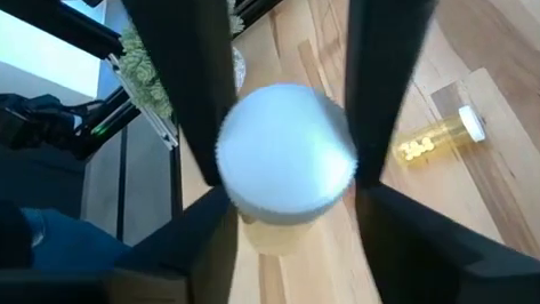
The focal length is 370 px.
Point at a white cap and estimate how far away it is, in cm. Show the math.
Position in the image: (287, 154)
Endpoints: (265, 87), (305, 221)
Apparent span = √((305 − 265)² + (221 − 87)²) = 140 px
Real span ≈ 3.1 cm
Distance = focal length × real span / apparent span = 370 × 3.1 / 140 = 8.2 cm
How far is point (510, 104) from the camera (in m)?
0.26
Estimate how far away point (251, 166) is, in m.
0.08
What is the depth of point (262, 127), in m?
0.08
